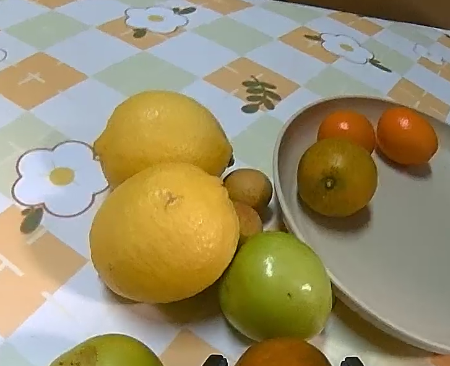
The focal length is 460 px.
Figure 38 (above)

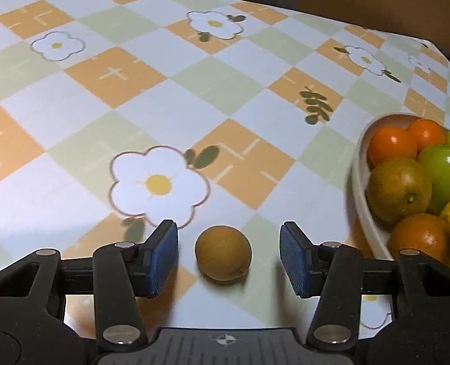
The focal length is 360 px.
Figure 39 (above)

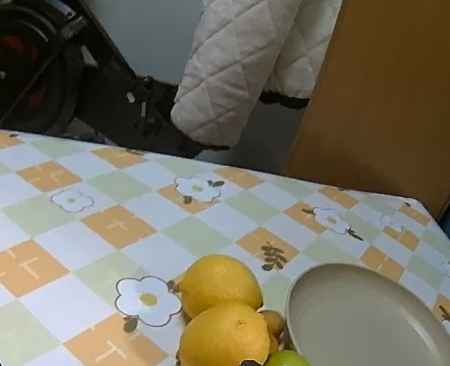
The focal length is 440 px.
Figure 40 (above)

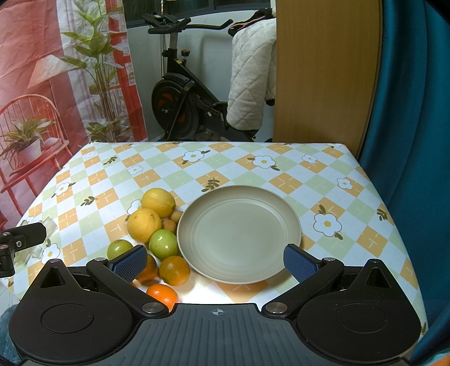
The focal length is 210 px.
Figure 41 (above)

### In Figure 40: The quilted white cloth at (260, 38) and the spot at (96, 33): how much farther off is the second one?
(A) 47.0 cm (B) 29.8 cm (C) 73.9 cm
(B)

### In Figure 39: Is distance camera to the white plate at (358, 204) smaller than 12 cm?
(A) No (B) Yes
(A)

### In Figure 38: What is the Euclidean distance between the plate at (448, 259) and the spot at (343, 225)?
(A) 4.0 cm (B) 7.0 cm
(B)

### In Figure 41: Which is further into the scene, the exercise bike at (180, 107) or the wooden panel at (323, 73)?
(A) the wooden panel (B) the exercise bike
(B)

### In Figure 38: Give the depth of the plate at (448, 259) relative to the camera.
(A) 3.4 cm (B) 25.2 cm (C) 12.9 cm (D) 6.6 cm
(B)

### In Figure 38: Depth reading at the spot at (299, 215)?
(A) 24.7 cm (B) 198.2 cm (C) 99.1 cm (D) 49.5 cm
(A)

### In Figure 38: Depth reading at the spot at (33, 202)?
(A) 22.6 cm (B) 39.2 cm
(A)

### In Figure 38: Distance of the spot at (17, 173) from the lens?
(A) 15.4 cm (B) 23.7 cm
(B)

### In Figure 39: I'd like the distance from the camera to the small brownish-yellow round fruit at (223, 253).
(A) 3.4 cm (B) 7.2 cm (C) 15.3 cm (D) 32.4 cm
(C)

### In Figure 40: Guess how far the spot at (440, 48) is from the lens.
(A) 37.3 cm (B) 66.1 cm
(B)

